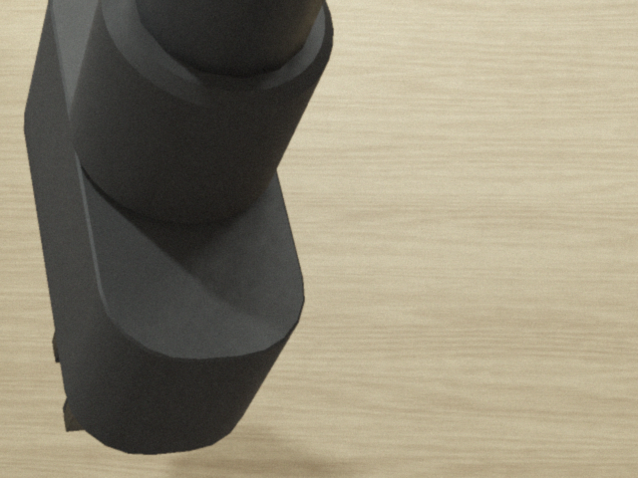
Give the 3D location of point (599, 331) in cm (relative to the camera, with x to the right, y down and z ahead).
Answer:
(10.9, 3.6, 58.5)

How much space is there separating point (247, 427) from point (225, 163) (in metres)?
0.26

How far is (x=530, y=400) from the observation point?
1.899 feet

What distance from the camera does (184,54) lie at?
322 millimetres

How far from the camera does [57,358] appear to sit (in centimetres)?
49.6

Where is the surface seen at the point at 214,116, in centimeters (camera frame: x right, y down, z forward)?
(-2.3, -2.7, 32.6)

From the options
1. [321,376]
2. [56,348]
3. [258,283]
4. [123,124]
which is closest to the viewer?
[123,124]

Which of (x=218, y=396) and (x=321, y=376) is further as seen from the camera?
(x=321, y=376)

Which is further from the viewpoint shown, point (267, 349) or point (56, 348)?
point (56, 348)

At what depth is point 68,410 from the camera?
1.583 feet

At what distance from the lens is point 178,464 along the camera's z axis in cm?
58.2

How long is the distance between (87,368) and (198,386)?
0.101 feet

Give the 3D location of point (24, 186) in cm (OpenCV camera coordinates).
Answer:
(-12.1, -2.2, 61.8)

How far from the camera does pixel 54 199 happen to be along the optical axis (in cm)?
39.7

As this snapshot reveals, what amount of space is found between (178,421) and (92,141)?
0.248ft

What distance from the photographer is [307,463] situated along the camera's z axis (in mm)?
578

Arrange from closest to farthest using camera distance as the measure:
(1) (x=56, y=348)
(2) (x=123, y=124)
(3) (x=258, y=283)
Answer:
1. (2) (x=123, y=124)
2. (3) (x=258, y=283)
3. (1) (x=56, y=348)

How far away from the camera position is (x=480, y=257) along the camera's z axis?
1.956 ft

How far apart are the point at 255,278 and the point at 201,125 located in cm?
5.1

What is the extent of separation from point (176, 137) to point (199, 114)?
0.01 metres

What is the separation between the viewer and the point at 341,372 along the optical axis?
23.12 inches

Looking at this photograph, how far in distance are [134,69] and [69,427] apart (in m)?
0.19

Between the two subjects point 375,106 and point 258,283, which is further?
point 375,106
